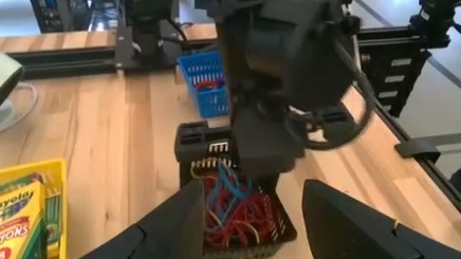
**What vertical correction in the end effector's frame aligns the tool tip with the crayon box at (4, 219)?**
Down: 5.7in

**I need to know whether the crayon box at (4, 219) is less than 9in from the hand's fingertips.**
No

